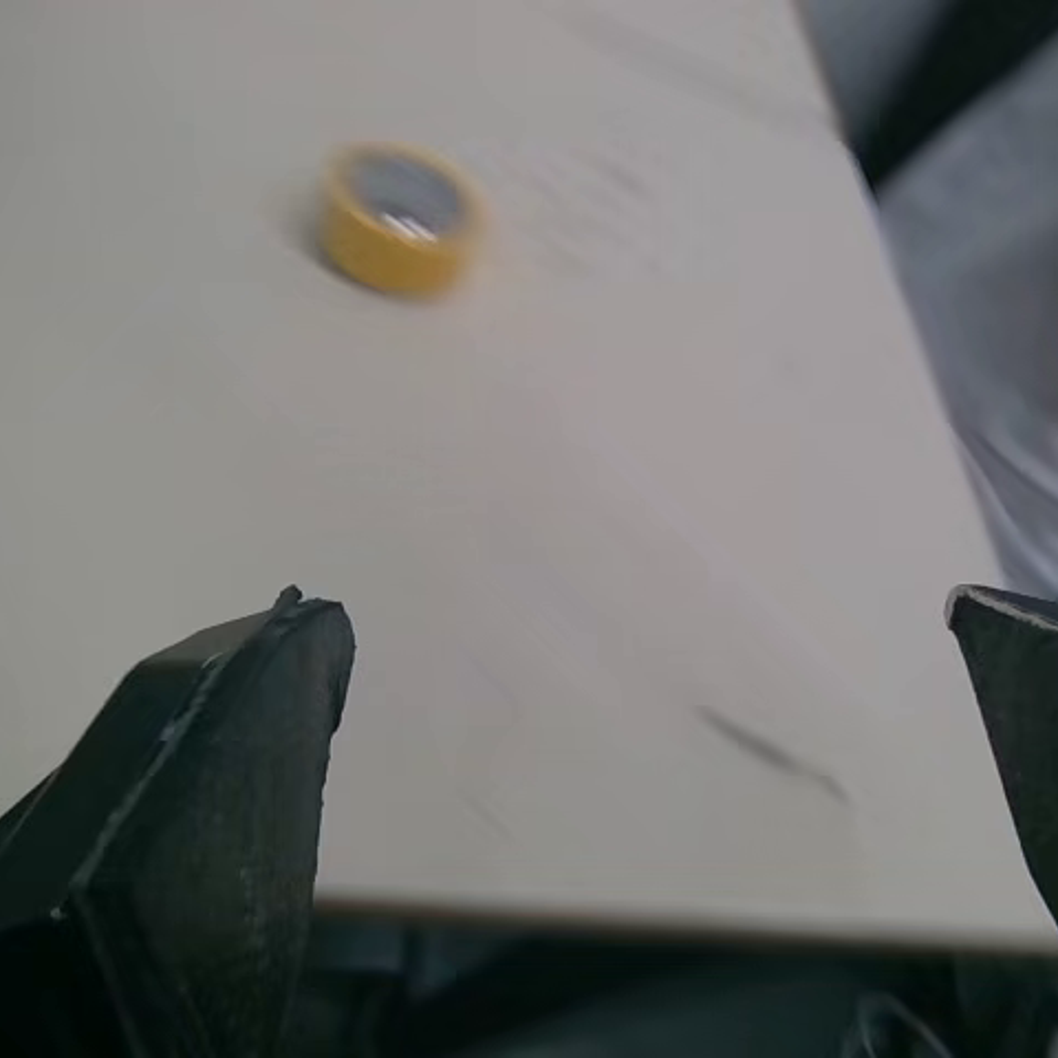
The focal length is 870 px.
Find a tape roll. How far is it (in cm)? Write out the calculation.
Pixel: (400, 214)
Edges: (324, 213), (476, 226)
Size in pixels = sqrt((476 - 324)^2 + (226 - 213)^2) = 153 px
Actual size ≈ 4.3 cm
Distance from the camera = focal length * actual size / size in pixels = 870 * 4.3 / 153 = 24.5 cm
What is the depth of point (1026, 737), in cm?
8.6
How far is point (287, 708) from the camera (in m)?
0.081
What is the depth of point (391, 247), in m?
0.237
